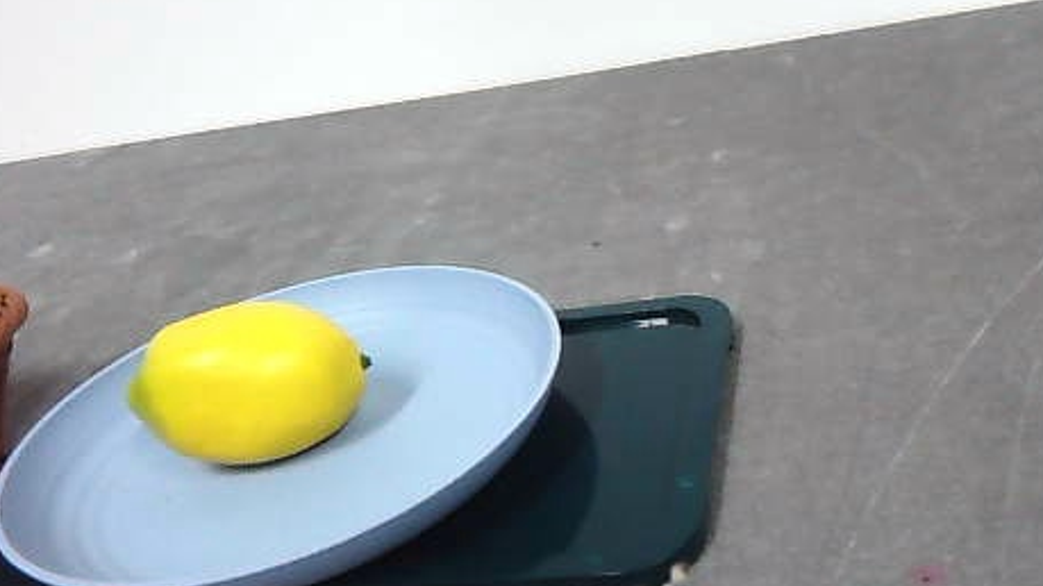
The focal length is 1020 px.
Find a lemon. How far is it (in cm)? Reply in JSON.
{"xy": [242, 384], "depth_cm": 34.4}
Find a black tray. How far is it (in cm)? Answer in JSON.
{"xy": [601, 500], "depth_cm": 33.3}
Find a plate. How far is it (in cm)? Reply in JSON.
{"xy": [130, 523], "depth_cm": 35.3}
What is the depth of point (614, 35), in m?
0.736
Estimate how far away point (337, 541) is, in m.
0.290
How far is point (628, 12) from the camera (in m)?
0.726
